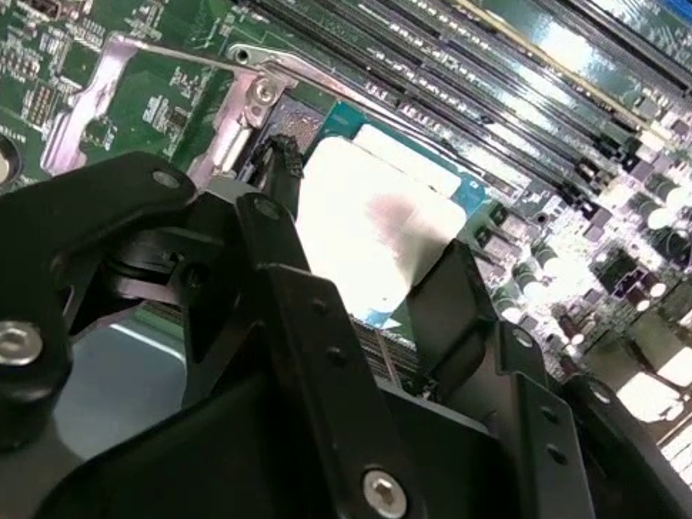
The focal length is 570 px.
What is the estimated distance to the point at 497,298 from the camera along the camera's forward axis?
0.776 feet

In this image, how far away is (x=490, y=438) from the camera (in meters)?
0.094

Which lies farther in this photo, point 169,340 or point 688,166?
point 169,340

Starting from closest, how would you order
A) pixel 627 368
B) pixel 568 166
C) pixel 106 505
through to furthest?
pixel 106 505 < pixel 568 166 < pixel 627 368

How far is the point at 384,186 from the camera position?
144 mm

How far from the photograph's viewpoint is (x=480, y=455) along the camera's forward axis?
8.9cm

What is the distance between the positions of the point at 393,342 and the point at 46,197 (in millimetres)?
180

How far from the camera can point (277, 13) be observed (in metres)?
0.181

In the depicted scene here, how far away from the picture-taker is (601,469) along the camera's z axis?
10.7cm

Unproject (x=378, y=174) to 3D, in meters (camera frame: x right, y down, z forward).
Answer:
(0.008, -0.021, 0.143)

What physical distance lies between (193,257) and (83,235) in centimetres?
2.6

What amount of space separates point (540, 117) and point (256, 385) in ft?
0.524

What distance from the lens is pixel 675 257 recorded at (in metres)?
0.214

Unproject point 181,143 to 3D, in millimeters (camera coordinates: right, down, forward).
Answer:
(-60, -42, 203)

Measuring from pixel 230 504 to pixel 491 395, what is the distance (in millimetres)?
60

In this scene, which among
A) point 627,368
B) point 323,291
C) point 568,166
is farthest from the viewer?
point 627,368

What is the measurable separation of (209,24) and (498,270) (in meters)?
0.142

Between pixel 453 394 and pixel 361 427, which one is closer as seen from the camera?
pixel 361 427

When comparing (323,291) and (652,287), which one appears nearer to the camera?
(323,291)

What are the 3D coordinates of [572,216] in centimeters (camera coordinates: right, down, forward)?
(8.7, -1.7, 22.0)

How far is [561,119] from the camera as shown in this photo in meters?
0.199

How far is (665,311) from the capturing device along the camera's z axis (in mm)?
234

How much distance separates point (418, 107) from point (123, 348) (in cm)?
14.8
